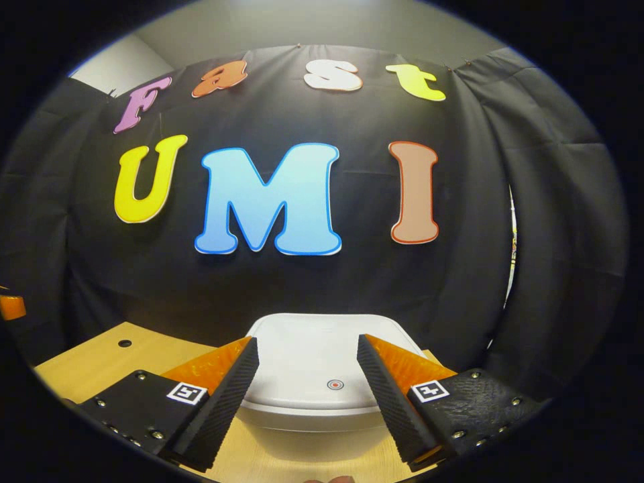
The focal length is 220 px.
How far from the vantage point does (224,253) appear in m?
0.48

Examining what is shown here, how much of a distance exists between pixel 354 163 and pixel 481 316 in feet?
2.13

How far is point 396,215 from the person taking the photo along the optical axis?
20.46 inches

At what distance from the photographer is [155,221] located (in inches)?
18.73

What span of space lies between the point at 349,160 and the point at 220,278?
18.61 inches

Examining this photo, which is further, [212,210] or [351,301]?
[351,301]

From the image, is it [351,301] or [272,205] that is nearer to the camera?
[272,205]

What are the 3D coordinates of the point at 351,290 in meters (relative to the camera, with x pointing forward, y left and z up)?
(0.527, -0.077, -0.141)

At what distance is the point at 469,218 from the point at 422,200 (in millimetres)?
185

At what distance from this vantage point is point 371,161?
19.87 inches

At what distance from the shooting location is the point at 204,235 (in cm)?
48.2

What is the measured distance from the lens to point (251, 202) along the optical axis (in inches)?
18.92

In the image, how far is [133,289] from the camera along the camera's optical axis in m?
0.49

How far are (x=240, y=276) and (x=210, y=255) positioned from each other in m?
0.10

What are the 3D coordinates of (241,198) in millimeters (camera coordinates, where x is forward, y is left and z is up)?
(480, 191, 118)

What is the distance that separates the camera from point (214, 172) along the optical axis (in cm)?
47.9
